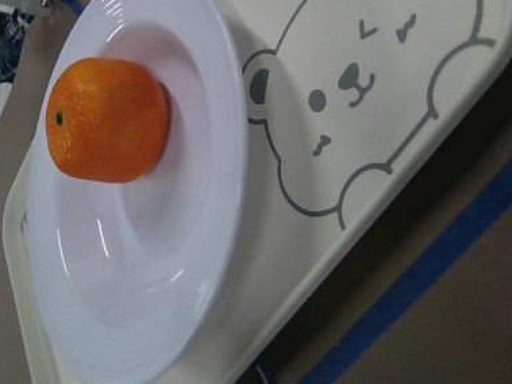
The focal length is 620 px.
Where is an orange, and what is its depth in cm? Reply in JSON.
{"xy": [107, 107], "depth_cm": 30.4}
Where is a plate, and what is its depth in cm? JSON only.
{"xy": [129, 258], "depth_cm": 33.8}
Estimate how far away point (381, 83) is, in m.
0.221
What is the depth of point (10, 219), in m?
0.534
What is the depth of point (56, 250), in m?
0.371
